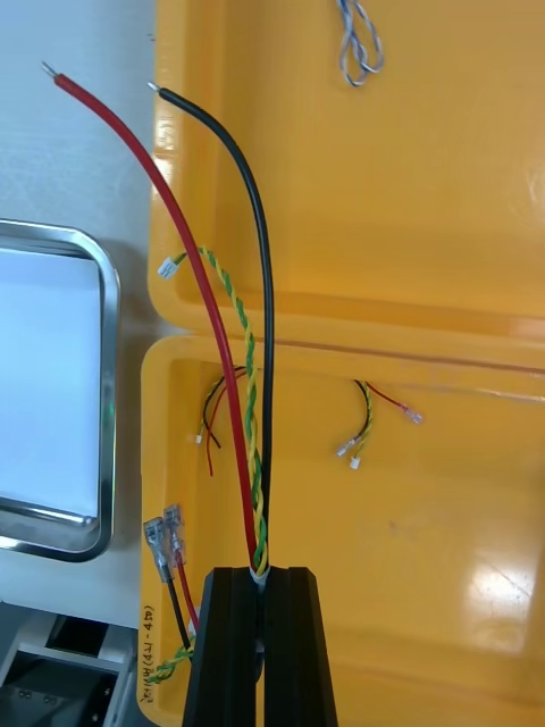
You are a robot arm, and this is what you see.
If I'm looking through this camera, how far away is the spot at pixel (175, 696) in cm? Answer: 33.9
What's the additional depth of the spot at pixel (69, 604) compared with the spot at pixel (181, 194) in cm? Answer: 16.6
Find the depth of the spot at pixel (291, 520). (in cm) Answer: 35.2
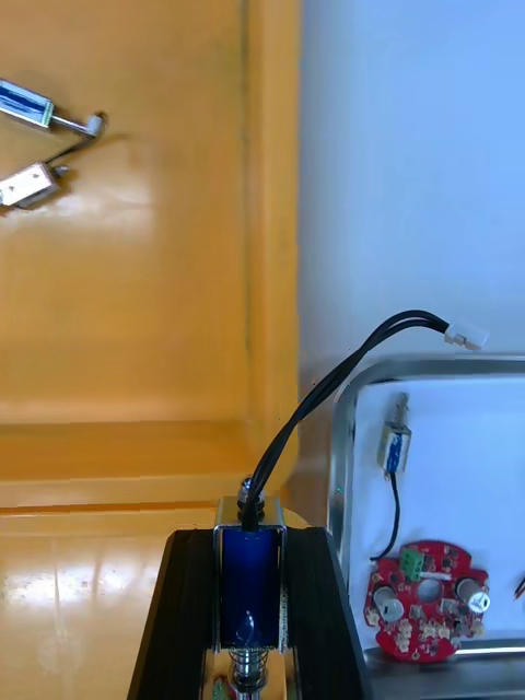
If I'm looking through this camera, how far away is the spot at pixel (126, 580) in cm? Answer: 29.8
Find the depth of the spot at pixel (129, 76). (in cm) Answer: 24.2
